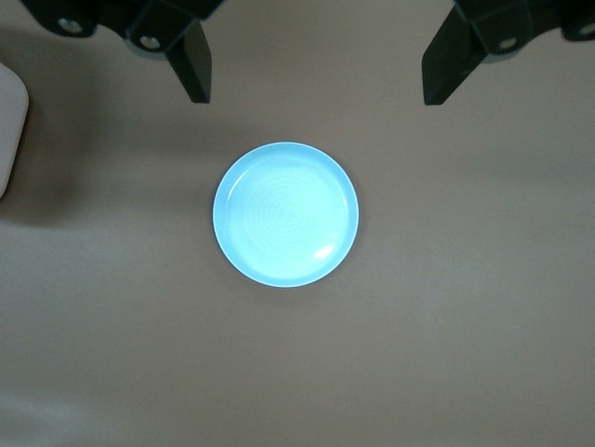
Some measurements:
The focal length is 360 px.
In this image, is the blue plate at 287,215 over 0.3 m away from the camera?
yes
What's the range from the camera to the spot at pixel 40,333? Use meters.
The range from the camera to the spot at pixel 40,333 is 0.463 m.
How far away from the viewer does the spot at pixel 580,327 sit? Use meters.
Seen from the camera, the spot at pixel 580,327 lies at a depth of 0.474 m.
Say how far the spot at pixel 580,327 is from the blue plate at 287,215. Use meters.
Going straight from the spot at pixel 580,327 to the blue plate at 287,215 covers 0.416 m.
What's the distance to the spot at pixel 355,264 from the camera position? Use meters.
Relative to the camera, the spot at pixel 355,264 sits at a depth of 0.475 m.
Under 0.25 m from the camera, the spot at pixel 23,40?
no
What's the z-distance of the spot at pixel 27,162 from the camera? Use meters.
Looking through the camera, the spot at pixel 27,162 is about 0.477 m away.
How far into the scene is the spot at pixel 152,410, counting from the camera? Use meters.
From where the picture was taken, the spot at pixel 152,410 is about 0.459 m away.
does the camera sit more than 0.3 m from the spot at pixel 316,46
yes
